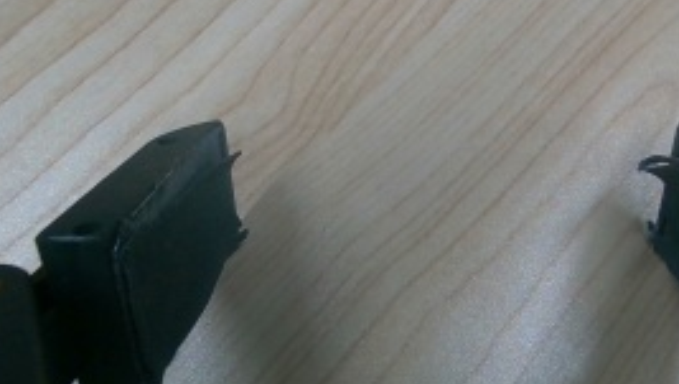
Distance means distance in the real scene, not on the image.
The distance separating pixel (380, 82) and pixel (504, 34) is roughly 2.9 cm.
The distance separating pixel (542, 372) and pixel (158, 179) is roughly 6.6 cm.
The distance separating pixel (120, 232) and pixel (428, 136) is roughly 6.0 cm.
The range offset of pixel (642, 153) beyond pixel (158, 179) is 2.4 cm.
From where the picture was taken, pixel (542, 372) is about 8.8 cm away.
